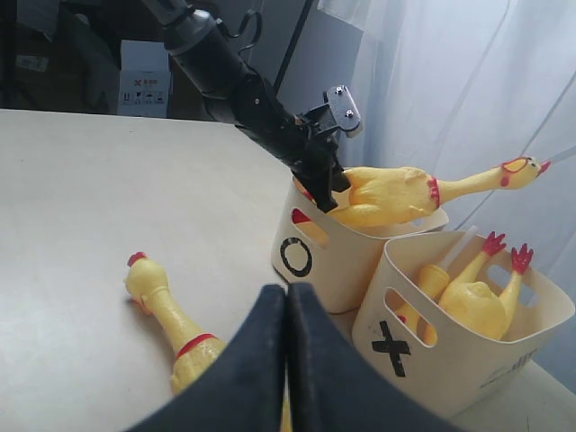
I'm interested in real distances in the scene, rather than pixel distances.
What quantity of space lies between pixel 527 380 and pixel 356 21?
94.0 cm

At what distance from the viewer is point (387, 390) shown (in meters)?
0.070

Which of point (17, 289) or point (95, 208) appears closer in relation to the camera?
point (17, 289)

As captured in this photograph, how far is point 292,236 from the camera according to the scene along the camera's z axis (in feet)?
2.086

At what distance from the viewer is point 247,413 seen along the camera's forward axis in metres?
0.063

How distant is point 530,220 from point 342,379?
85.5cm

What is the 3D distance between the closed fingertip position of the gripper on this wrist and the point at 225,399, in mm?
54

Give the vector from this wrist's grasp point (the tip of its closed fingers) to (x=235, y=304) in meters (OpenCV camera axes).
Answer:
(-0.067, 0.109, 0.462)

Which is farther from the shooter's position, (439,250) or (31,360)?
(439,250)

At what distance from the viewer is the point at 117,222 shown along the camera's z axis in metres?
0.656

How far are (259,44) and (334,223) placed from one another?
4.605 feet

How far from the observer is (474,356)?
45.5 centimetres

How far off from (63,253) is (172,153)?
0.385 metres

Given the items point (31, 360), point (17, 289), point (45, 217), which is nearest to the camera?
point (31, 360)

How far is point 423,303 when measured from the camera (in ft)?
1.564

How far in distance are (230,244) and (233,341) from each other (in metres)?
0.617

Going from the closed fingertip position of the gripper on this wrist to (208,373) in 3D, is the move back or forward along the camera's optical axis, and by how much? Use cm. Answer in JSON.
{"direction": "back", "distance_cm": 4.6}

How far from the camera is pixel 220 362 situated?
78 millimetres

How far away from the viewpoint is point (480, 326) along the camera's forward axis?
1.780 ft

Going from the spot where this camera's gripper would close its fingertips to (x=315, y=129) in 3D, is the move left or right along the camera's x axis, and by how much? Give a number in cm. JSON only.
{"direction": "right", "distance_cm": 3.5}

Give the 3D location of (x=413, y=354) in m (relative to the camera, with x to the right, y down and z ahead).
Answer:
(0.141, 0.174, 0.495)

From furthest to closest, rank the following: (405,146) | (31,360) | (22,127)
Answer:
(405,146)
(22,127)
(31,360)

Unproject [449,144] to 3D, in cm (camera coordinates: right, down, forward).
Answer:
(34.2, -11.1, 93.4)

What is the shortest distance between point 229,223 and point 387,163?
1.635 ft

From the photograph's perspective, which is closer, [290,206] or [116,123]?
[290,206]

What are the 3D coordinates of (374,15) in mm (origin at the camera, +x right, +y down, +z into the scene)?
(219, -451, 1109)

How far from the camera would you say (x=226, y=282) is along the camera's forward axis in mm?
615
